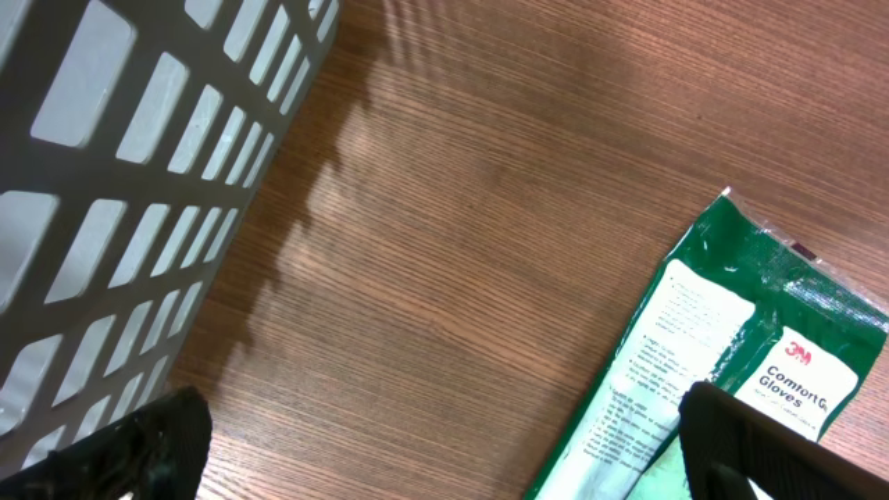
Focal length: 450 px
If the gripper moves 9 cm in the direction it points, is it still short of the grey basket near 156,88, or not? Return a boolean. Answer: false
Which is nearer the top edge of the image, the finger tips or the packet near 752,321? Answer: the packet near 752,321
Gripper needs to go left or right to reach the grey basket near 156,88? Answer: left
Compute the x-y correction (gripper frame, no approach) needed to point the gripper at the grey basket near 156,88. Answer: left by 6.7 cm, then up by 6.0 cm
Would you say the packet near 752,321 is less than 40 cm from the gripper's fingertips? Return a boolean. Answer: true
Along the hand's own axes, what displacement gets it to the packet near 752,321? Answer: right by 16.7 cm, then down by 6.9 cm, then forward by 13.1 cm
